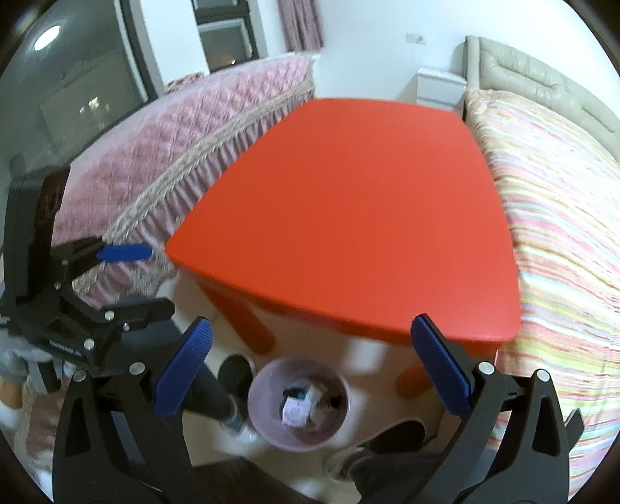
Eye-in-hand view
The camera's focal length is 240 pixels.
Is the spot at [501, 280] less than 0.1 meters away from where the picture was taken?
A. Yes
B. No
B.
What's the distance from my viewpoint to the spot at [494, 206]?
A. 0.298 meters
B. 0.168 meters
A.
Which object has the greater depth, the spot at [212, 78] or the spot at [223, 404]?
A. the spot at [223, 404]
B. the spot at [212, 78]
B.
Let me check the distance from the spot at [497, 340] to the spot at [223, 404].
A. 0.486 meters
B. 0.772 meters
A.
So how far away from us is the spot at [193, 338] in this picture?
A. 0.190 meters
B. 0.042 meters
C. 0.020 meters
D. 0.090 meters
D.
How far away from the viewer does the spot at [378, 275] sit?
A. 0.135 meters
B. 0.257 meters
C. 0.489 meters
D. 0.932 meters
B.
distance from camera to the spot at [497, 340]?
A. 0.278 meters
B. 0.650 meters
C. 0.425 meters
D. 0.182 meters
D.
